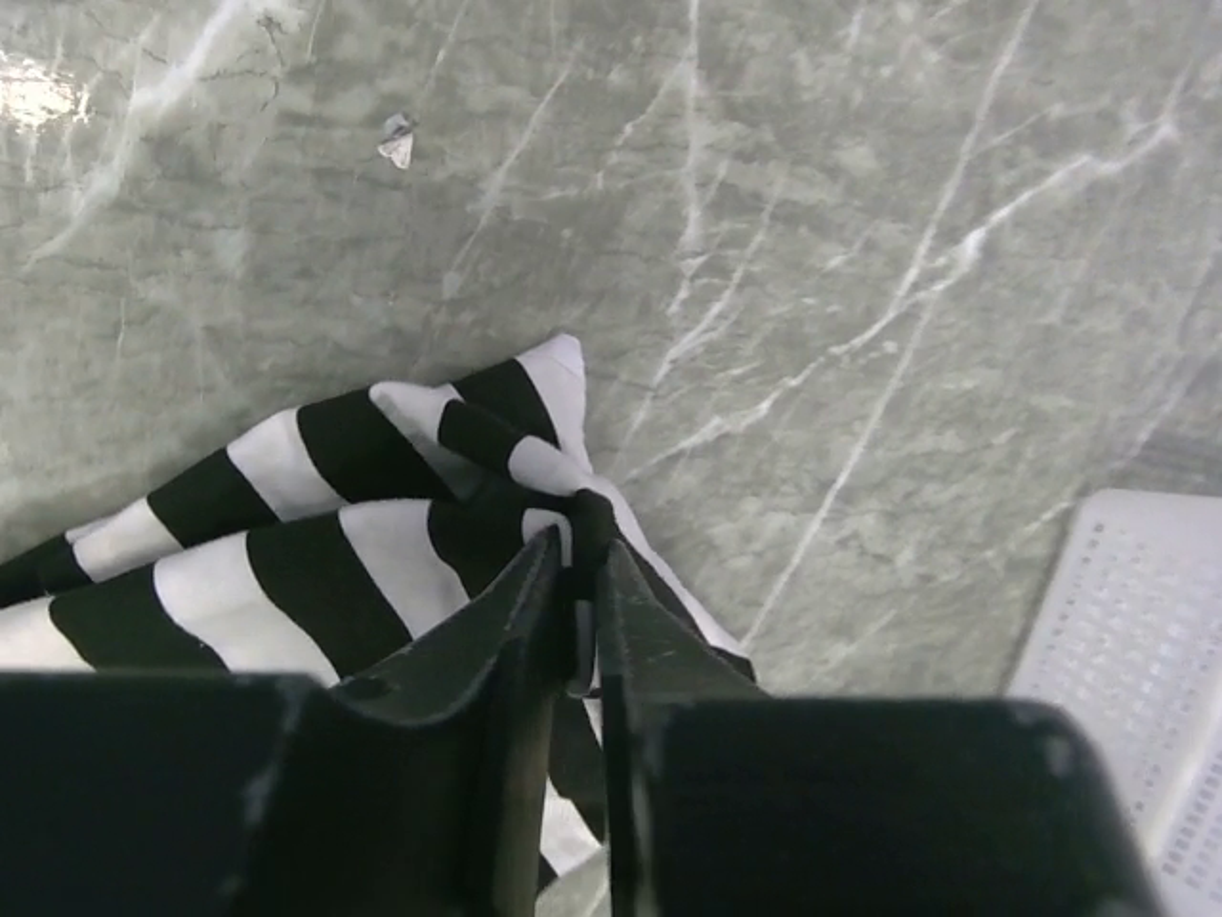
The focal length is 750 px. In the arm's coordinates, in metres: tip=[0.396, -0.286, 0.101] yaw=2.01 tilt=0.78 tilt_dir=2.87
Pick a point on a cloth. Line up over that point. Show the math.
Cloth: pixel (367, 511)
Spot straight below the gripper: (482, 482)
Error right in the image ≈ -0.028 m
Error up in the image ≈ -0.003 m
Image right, in the arm's axes = (cos(yaw), sin(yaw)) = (cos(2.01), sin(2.01)) = (-0.425, 0.905)
Image up, in the arm's axes = (-sin(yaw), cos(yaw)) = (-0.905, -0.425)
Move = error right × image right + error up × image up = -0.028 × (-0.425, 0.905) + (-0.003) × (-0.905, -0.425) = (0.015, -0.024) m
Target = tip + move = (0.396, -0.286) + (0.015, -0.024) = (0.411, -0.310) m
Length of the move = √(0.015² + (-0.024)²) = 0.028 m
Lined up already (within 0.02 m)? 0.028 ≥ 0.02, so no
